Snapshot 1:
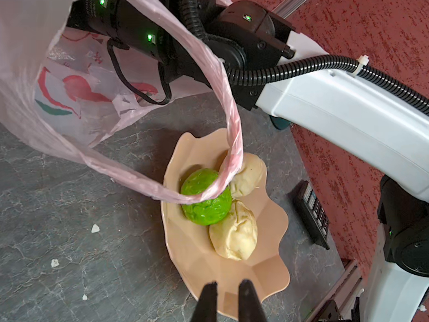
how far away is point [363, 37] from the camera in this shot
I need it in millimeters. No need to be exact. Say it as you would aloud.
seven hundred twelve millimetres
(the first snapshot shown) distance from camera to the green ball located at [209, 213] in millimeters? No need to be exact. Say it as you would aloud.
three hundred seventy-one millimetres
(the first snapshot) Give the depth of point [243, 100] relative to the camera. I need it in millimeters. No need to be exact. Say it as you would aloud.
two hundred nineteen millimetres
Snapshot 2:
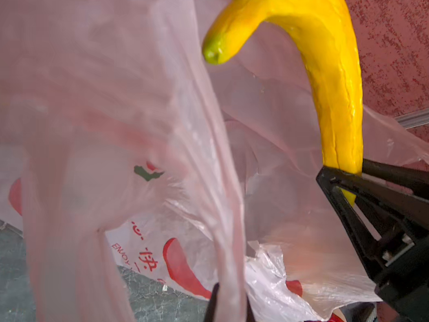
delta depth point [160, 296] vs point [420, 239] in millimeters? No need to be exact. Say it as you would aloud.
two hundred millimetres
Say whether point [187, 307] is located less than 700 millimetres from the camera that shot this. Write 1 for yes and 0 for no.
1
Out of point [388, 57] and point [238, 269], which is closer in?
point [238, 269]
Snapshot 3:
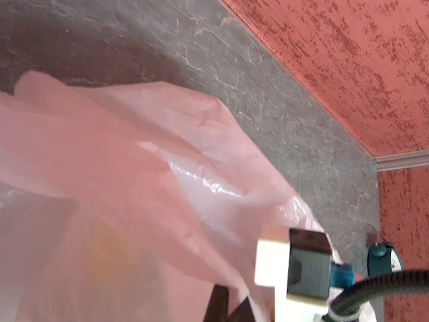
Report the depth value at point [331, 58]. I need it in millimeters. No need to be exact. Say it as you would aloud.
five hundred fifty-eight millimetres
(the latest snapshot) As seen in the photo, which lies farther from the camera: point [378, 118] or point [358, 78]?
point [378, 118]
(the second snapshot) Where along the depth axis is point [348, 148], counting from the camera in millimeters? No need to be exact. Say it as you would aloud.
one hundred eighty-four millimetres
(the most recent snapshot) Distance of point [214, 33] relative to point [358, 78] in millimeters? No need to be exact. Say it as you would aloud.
three hundred fifty-four millimetres
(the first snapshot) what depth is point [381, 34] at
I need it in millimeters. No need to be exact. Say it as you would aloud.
six hundred eighty-four millimetres
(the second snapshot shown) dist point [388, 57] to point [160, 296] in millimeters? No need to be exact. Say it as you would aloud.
six hundred ninety millimetres
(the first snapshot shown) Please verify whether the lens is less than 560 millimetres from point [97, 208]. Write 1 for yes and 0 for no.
1
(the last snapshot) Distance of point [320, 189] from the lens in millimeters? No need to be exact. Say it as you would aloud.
six hundred millimetres
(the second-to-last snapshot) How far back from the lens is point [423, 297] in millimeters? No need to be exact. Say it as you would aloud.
one hundred fifty-four millimetres
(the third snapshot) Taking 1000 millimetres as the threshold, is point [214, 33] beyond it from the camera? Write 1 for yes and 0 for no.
0
